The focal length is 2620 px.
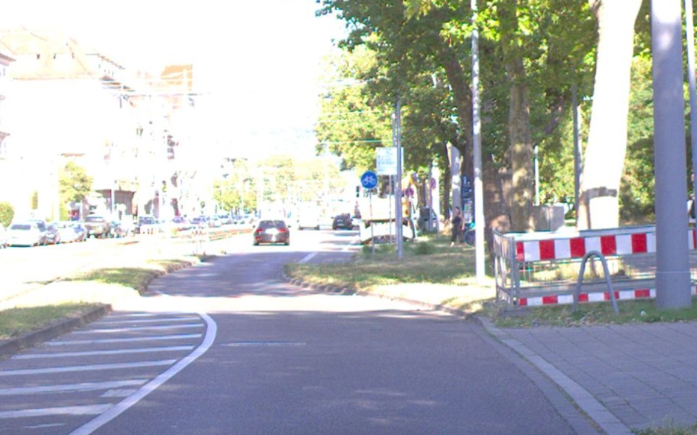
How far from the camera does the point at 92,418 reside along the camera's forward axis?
57.5 feet

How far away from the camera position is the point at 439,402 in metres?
19.1

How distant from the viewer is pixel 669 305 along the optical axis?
3177 cm

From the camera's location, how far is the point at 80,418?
57.9ft

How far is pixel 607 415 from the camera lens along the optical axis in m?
17.8

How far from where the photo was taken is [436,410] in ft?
59.4

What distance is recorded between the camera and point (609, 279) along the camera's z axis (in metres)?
36.8

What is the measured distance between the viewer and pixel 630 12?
132 ft
